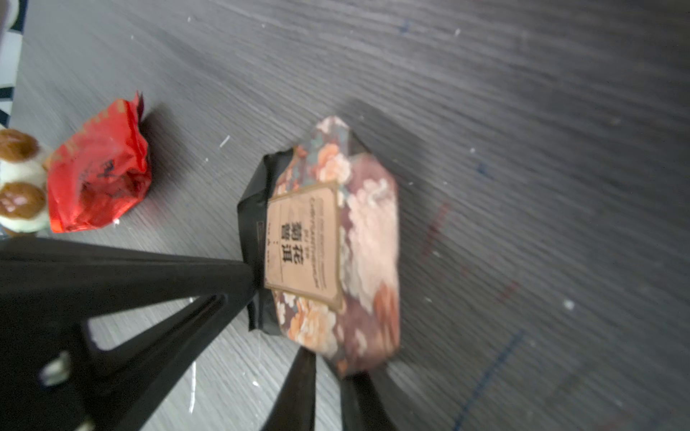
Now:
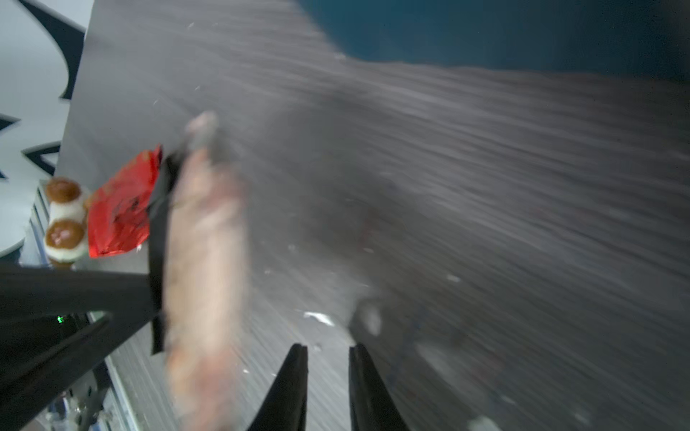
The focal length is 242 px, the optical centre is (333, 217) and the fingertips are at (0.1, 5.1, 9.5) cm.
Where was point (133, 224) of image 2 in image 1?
[106, 194]
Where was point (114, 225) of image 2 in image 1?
[81, 193]
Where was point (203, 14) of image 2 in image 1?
out of view
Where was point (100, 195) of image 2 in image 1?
[62, 154]
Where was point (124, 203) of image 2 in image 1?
[94, 166]
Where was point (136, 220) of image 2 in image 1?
[110, 189]
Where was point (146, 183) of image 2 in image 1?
[122, 143]
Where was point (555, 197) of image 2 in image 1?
out of view
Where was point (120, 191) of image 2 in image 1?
[88, 151]
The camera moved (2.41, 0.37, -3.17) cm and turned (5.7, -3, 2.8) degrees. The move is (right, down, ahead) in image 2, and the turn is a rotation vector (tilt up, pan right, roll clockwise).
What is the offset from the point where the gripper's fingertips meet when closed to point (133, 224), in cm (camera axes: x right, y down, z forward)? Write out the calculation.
Match in image 1: (106, 194)
Lens distortion: small
Without the rotation = (106, 194) rotated by (-5.7, 3, -2.8) degrees = (129, 229)
Disparity in y = 229 - 224 = 5 px, too small to triangulate
Estimated depth ≈ 18.9 cm
Right of the camera = (x - centre x) × depth / focal length = (133 - 333) × 18.9 / 242 = -15.6 cm
Down from the camera = (y - centre y) × depth / focal length = (224 - 217) × 18.9 / 242 = 0.5 cm
Offset = (right, down, depth) - fingertips = (-15.6, 0.5, 18.9) - (0.1, 5.1, 9.5) = (-15.7, -4.6, 9.4) cm
Would closing now pinch that exact spot? no
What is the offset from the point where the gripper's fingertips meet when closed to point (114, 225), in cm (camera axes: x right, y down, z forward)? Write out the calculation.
Match in image 1: (81, 193)
Lens distortion: small
Without the rotation = (81, 193) rotated by (-5.7, 3, -2.8) degrees = (106, 229)
Disparity in x = 106 - 114 = -8 px, too small to triangulate
Estimated depth ≈ 18.8 cm
Right of the camera = (x - centre x) × depth / focal length = (114 - 333) × 18.8 / 242 = -17.0 cm
Down from the camera = (y - centre y) × depth / focal length = (225 - 217) × 18.8 / 242 = 0.6 cm
Offset = (right, down, depth) - fingertips = (-17.0, 0.6, 18.8) - (0.1, 5.1, 9.5) = (-17.1, -4.5, 9.3) cm
Would closing now pinch that exact spot? no
